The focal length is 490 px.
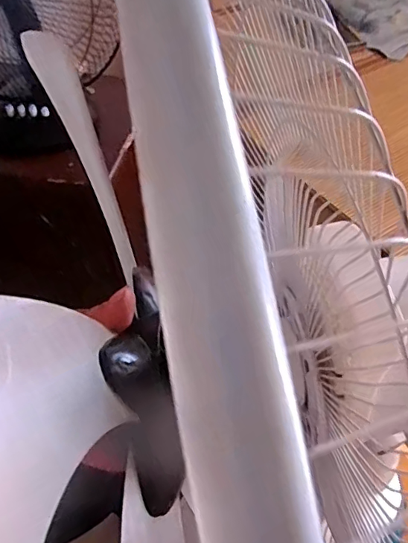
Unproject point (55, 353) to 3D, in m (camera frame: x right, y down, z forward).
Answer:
(-0.052, 0.030, 0.179)

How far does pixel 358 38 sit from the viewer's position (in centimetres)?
133.5

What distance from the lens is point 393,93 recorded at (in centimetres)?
114.6

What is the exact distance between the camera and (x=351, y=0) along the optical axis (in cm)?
142.2

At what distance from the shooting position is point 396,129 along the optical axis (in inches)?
41.71

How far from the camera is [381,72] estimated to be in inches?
48.70

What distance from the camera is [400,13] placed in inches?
55.87

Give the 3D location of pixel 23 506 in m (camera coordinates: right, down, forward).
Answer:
(-0.049, 0.065, 0.137)

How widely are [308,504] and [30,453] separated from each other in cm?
11.5

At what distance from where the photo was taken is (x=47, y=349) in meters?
0.176

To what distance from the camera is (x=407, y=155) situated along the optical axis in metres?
1.009

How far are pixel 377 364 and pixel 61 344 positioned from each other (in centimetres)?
12.9

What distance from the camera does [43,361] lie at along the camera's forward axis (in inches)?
6.73

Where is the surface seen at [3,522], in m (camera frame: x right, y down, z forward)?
(-0.051, 0.065, 0.130)
